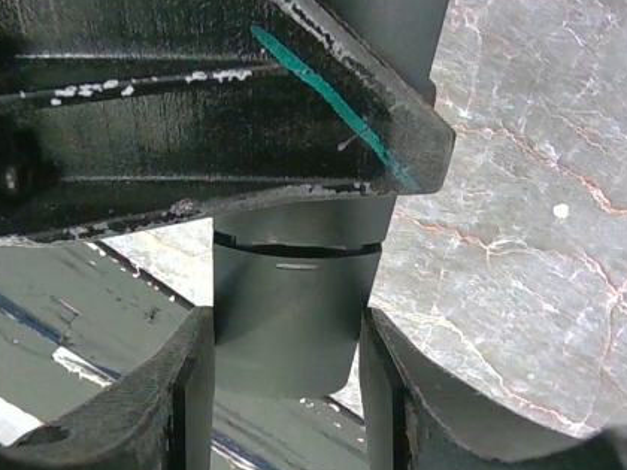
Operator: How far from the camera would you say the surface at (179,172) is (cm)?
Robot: The depth is 10.1 cm.
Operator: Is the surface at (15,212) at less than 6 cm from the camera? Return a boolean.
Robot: False
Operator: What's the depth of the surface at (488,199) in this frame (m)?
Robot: Its depth is about 0.268 m.
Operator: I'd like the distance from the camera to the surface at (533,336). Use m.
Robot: Roughly 0.297 m from the viewpoint.
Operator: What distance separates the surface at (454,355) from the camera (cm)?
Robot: That's 30.2 cm.
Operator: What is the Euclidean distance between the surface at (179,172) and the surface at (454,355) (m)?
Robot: It comes to 0.235 m.
